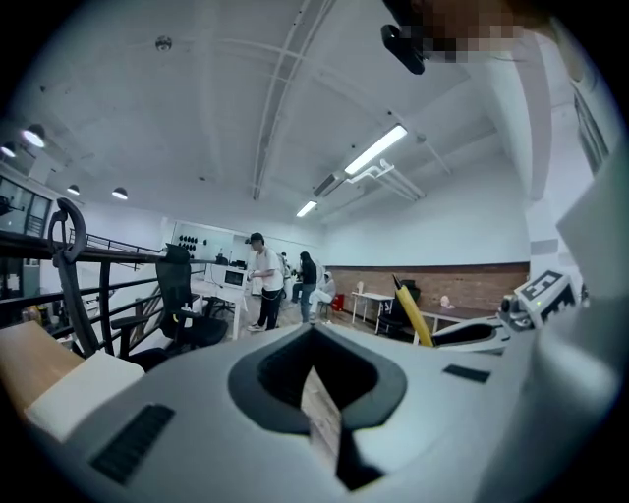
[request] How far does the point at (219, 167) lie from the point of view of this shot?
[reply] Approximately 10.7 feet.
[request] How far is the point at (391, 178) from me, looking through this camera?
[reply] Roughly 7.1 feet.
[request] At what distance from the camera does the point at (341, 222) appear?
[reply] It's roughly 16.0 feet from the lens.
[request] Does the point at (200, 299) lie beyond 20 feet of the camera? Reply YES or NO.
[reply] NO
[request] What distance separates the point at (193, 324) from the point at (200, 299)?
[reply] Best guess: 5.1 feet.
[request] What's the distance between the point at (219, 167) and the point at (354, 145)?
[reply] 11.1 feet
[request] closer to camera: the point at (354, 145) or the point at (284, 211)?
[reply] The point at (354, 145) is the nearer one.
